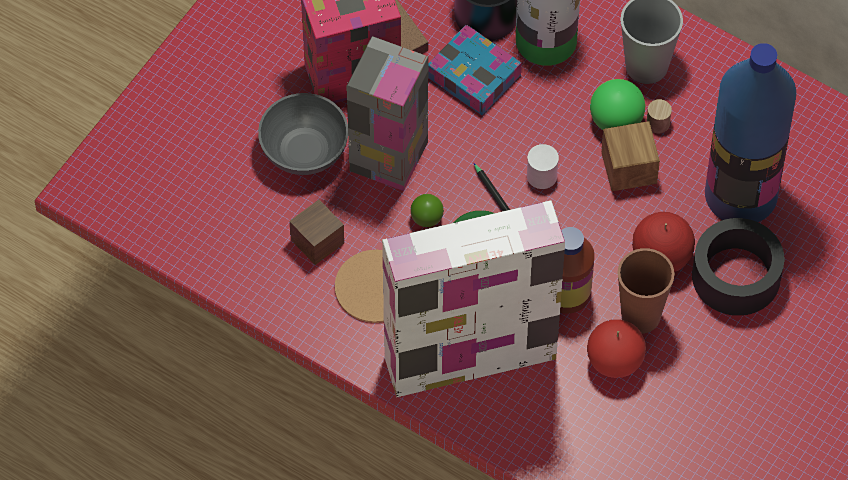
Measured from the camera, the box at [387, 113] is 3.99 m away.
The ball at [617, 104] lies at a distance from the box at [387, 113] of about 0.30 m.
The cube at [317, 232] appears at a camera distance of 4.06 m.
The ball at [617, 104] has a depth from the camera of 4.12 m.
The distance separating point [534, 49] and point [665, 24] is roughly 0.16 m.
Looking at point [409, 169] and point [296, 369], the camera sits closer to point [409, 169].
